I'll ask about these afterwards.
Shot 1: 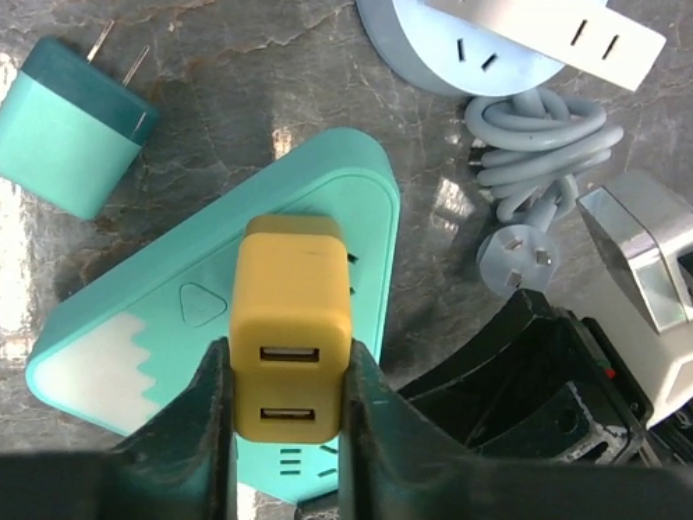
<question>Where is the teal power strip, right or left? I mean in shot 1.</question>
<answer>left</answer>
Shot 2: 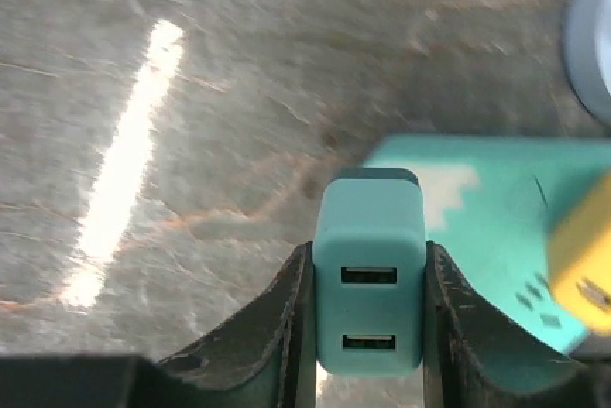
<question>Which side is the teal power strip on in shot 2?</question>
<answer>right</answer>
